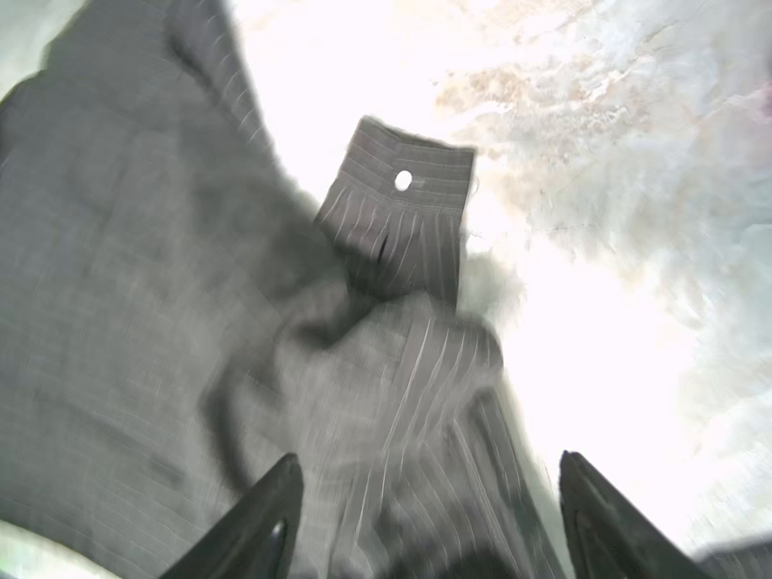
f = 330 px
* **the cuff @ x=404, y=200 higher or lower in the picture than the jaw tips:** higher
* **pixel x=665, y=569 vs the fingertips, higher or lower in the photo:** lower
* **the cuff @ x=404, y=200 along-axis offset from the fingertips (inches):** 7.8
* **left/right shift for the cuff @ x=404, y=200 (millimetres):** 15 to the left
